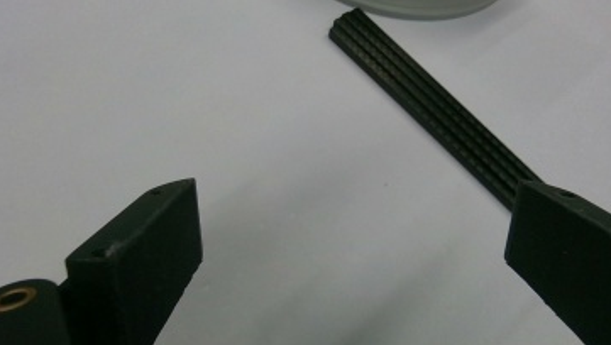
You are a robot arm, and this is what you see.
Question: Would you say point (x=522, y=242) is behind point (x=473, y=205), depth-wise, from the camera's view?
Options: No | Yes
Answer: No

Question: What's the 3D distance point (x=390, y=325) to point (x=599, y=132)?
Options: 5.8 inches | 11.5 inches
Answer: 5.8 inches

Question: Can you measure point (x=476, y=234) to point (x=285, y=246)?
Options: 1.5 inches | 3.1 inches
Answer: 3.1 inches

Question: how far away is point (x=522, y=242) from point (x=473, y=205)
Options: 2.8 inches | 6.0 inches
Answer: 2.8 inches

